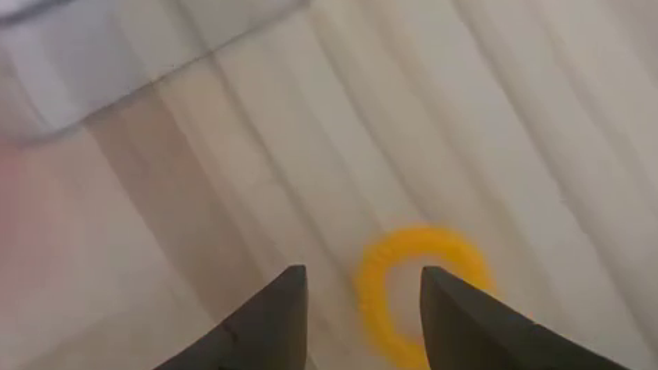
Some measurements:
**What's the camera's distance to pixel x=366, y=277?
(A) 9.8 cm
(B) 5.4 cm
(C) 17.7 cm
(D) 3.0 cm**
C

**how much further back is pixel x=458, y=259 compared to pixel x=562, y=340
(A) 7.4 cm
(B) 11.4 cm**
B

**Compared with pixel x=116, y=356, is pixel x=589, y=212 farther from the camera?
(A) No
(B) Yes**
B

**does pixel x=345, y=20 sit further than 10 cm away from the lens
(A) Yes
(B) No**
A

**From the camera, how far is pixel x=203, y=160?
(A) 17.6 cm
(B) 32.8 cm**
A

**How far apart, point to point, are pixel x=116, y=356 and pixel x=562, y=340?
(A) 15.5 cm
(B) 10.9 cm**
A

